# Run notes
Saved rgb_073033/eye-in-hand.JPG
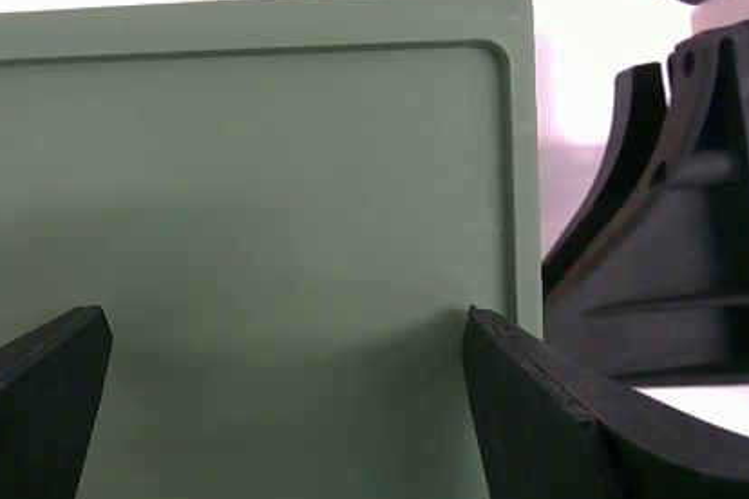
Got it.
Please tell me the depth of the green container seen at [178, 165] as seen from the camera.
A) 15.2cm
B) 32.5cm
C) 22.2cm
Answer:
A) 15.2cm
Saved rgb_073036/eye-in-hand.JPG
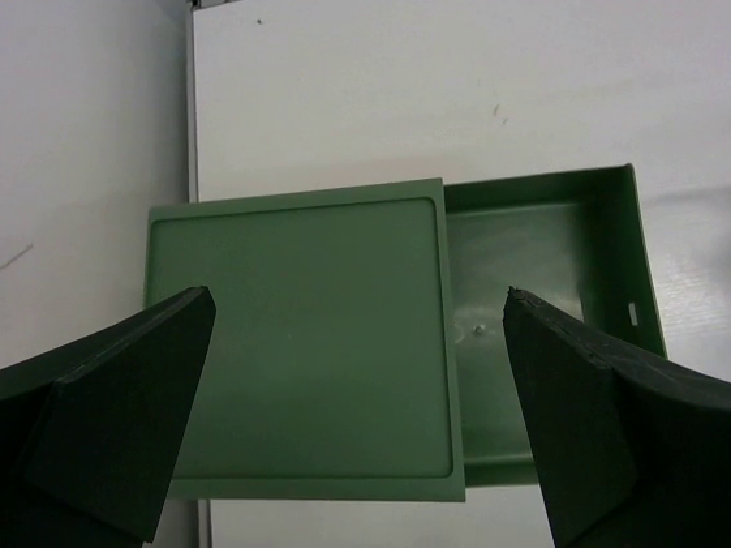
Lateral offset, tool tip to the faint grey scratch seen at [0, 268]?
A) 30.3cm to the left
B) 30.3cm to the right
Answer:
A) 30.3cm to the left
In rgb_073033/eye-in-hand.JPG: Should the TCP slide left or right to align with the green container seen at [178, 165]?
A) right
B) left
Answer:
B) left
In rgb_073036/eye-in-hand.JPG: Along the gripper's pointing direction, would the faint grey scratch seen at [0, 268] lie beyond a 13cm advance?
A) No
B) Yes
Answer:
B) Yes
